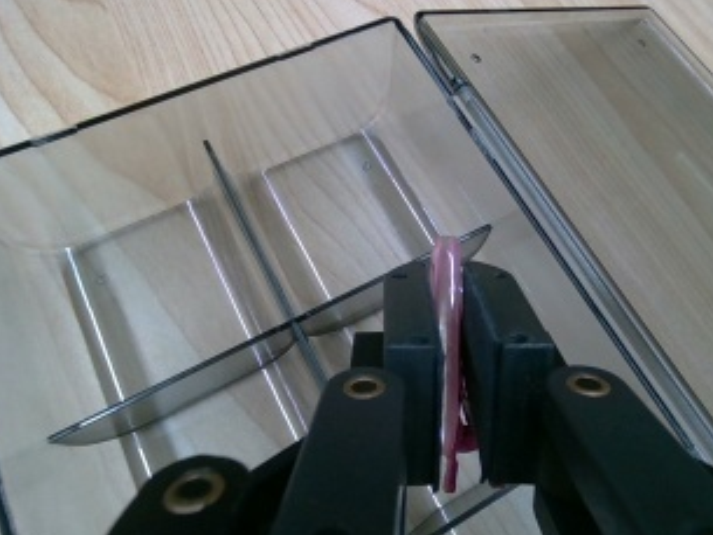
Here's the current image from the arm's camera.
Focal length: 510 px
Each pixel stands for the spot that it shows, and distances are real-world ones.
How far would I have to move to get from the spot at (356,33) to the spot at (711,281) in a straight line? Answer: ~13.9 cm
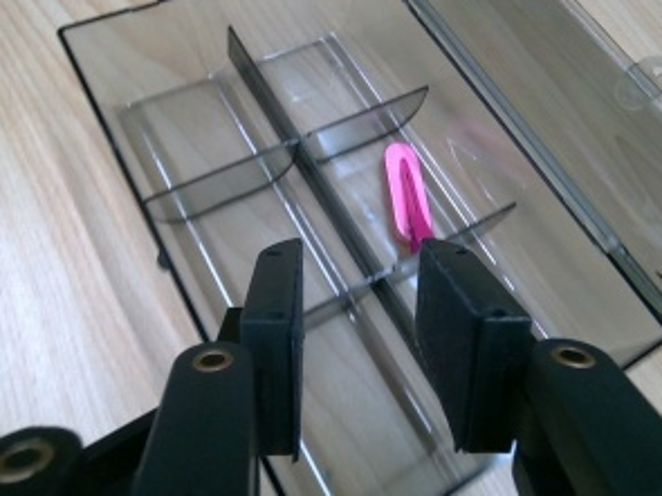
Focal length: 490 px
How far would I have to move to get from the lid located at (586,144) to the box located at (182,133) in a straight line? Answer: ~18.4 cm
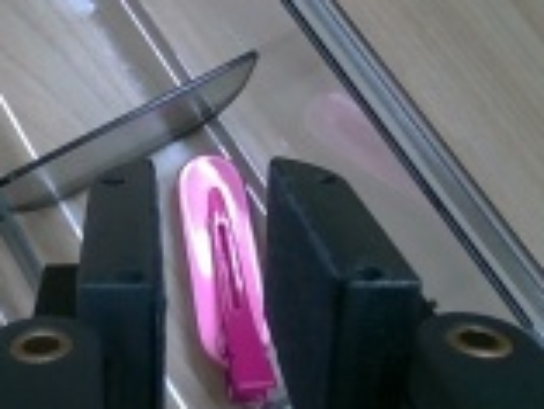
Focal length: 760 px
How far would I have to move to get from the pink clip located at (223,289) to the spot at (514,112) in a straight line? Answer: ~8.9 cm
